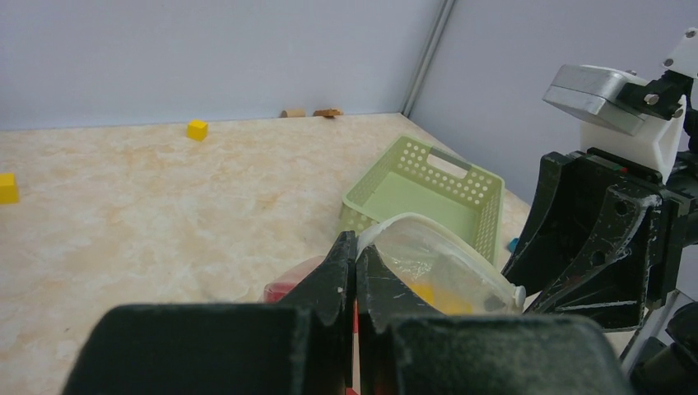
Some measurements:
**Question:** As seen in the photo, which lies farther from the camera: the surface at <434, 366> or the surface at <267, 151>?
**Answer:** the surface at <267, 151>

**Question:** At what distance from the camera does the surface at <525, 260> appear? Round it.
**Answer:** 0.26 meters

**Question:** I need the actual distance from the surface at <267, 151> to the surface at <381, 148>, not the on-screen one. Round it.
**Answer:** 0.27 meters

**Question:** Ranking the surface at <422, 328> and the surface at <381, 148> by distance from the camera, which comes out farther?
**Answer:** the surface at <381, 148>

